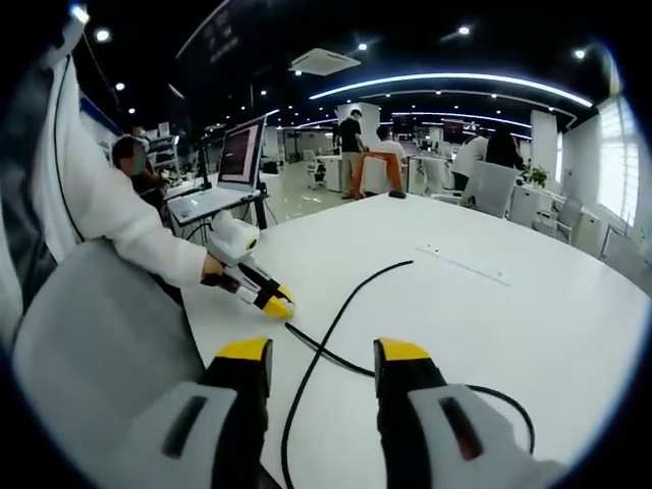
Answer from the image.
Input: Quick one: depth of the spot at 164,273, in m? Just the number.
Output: 0.272
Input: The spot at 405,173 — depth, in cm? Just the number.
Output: 334.8
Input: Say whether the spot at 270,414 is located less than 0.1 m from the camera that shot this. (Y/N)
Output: N
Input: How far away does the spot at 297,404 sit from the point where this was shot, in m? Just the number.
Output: 0.215
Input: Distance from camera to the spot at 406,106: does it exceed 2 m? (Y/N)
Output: Y
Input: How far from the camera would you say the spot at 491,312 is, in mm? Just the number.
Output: 317
